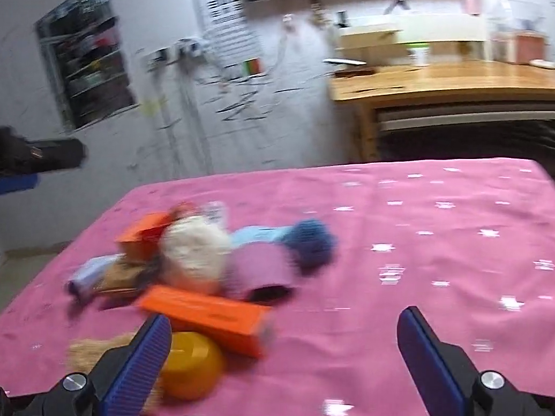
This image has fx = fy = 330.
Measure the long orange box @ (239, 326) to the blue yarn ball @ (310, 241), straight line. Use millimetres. About 86 millimeters
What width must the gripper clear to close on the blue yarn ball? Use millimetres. About 30 millimeters
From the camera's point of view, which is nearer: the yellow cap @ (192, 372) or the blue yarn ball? The yellow cap
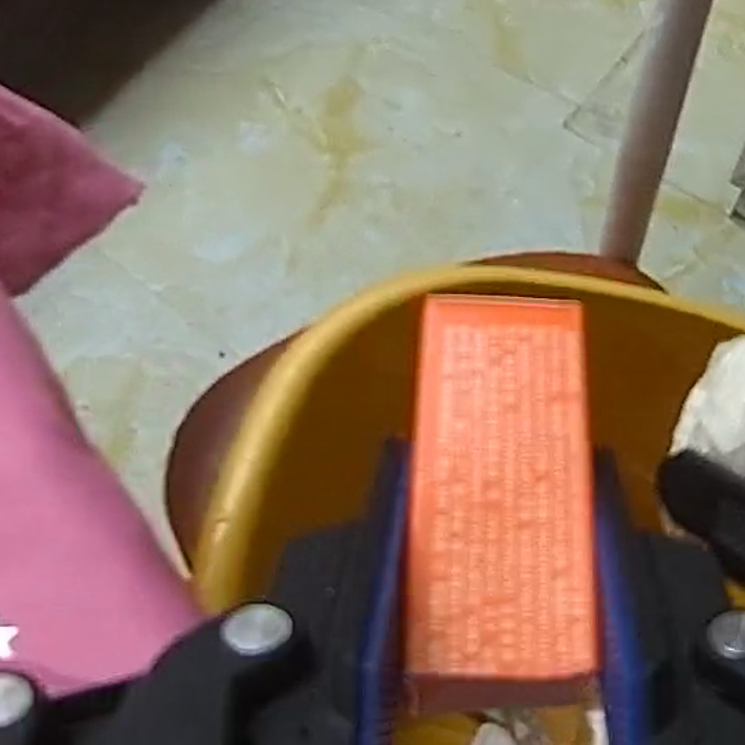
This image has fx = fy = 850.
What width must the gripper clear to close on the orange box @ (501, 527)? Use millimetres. About 23 millimeters
